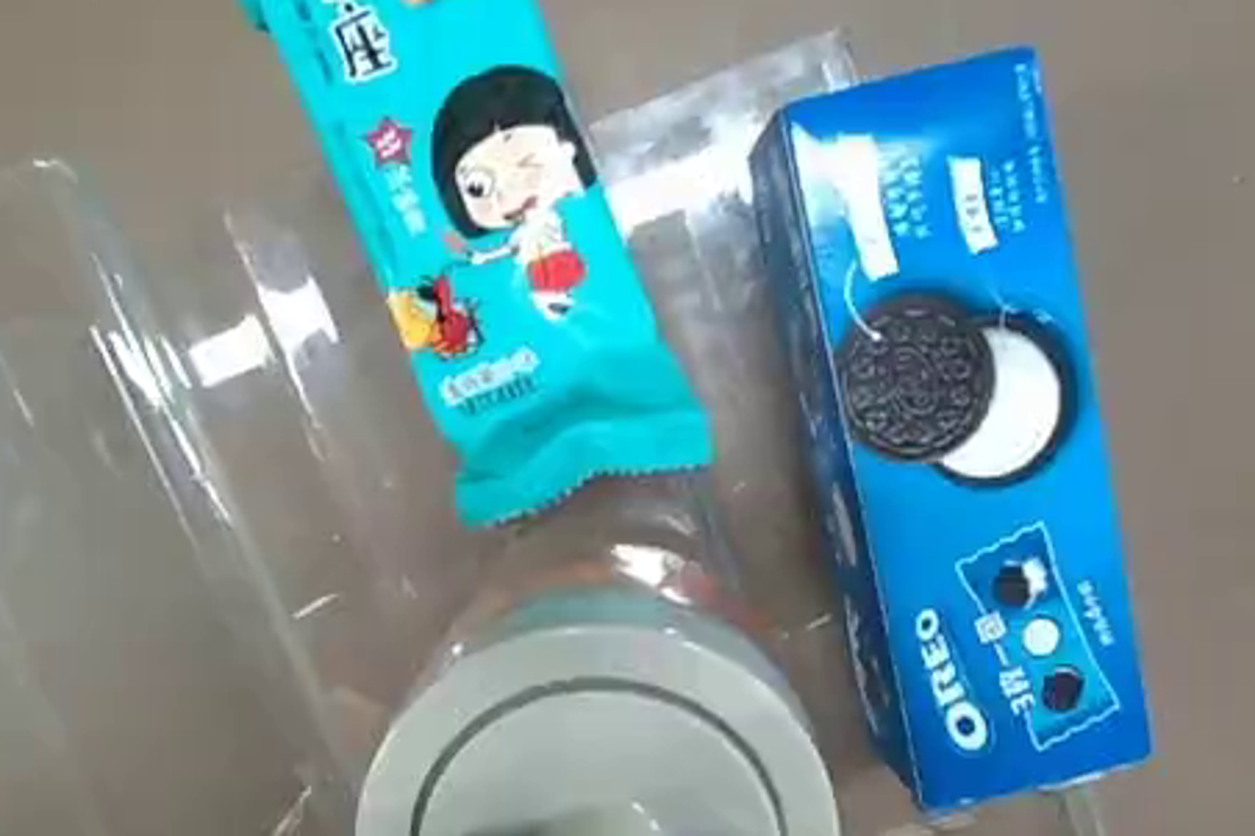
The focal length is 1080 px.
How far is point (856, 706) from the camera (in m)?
0.35
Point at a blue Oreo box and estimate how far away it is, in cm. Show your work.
Location: (912, 220)
Edge pixels: (886, 81), (1016, 788)
Span in pixels = √((1016 - 886)² + (788 - 81)²) = 719 px
True span ≈ 17.2 cm
Depth = focal length × true span / span in pixels = 1080 × 17.2 / 719 = 25.8 cm
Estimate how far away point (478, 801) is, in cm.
15.7
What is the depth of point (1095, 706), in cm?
26.8
